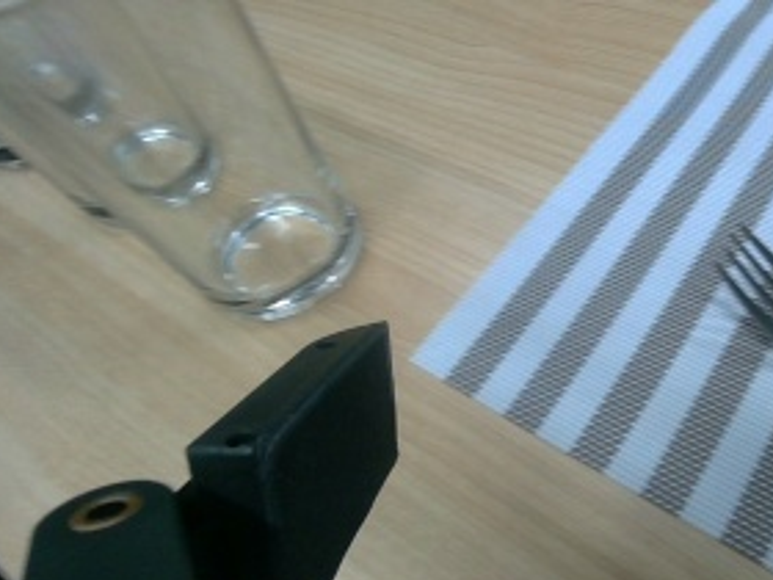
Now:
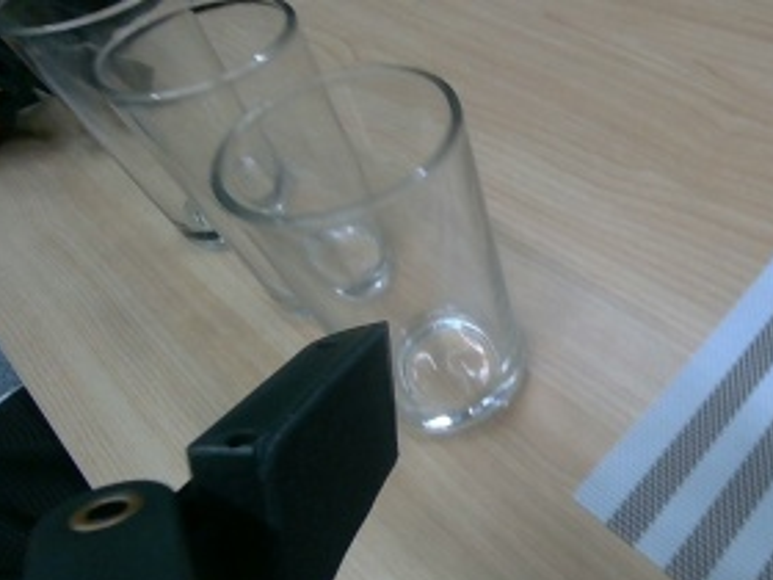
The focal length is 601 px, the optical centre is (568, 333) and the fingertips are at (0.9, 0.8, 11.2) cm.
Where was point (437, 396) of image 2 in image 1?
[266, 282]
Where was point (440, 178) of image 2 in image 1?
out of view
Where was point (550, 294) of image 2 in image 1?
[389, 173]
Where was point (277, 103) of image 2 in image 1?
out of view
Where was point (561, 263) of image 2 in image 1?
[401, 143]
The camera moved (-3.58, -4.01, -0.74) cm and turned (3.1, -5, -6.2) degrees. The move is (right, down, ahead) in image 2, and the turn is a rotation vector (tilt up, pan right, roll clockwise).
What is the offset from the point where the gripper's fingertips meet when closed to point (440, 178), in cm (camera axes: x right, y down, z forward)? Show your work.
In image 1: out of view, so can't triangulate
Estimated depth ≈ 13.7 cm
Right of the camera = (x − centre x) × depth / focal length = (440 − 568) × 13.7 / 601 = -2.9 cm
Down from the camera = (y − centre y) × depth / focal length = (178 − 333) × 13.7 / 601 = -3.5 cm
From the fingertips = (right, down, depth) − fingertips = (-2.9, -3.5, 13.7) − (0.9, 0.8, 11.2) = (-3.8, -4.3, 2.5) cm
If I closed now, would that point be between the fingertips? no
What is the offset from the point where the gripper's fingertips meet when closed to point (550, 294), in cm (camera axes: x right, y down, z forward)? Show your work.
In image 1: (389, 173)
Lens distortion: small
With the camera's turn undone = (389, 173) rotated by (-3.1, 5, 6.2) degrees = (462, 195)
Parallax in y = 195 − 294 = -99 px
Pixels from centre = 195 − 333 = -138 px
Depth = (focal length × move down − pixels from centre × move ahead) / parallax = (601 × (-4.01) − (-138) × (-0.74)) / (-99) = (-2410.01 − 102.12) / (-99) = -2512.13 / (-99) = 25.4 cm
Right of the camera = (x − centre x) × depth / focal length = (550 − 568) × 25.4 / 601 = -0.8 cm
Down from the camera = (y − centre y) × depth / focal length = (294 − 333) × 25.4 / 601 = -1.6 cm
From the fingertips = (right, down, depth) − fingertips = (-0.8, -1.6, 25.4) − (0.9, 0.8, 11.2) = (-1.7, -2.4, 14.2) cm
If I closed now, would that point be between the fingertips? no
